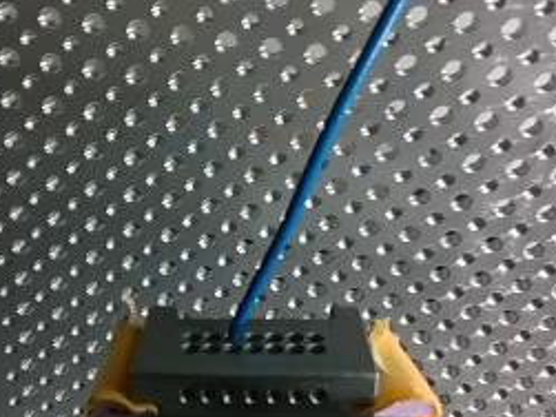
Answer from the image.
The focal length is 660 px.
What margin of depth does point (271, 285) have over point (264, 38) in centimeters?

5.4cm

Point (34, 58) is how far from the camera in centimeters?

30.8cm

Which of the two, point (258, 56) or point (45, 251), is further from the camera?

Point (45, 251)

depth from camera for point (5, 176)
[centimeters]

33.4cm

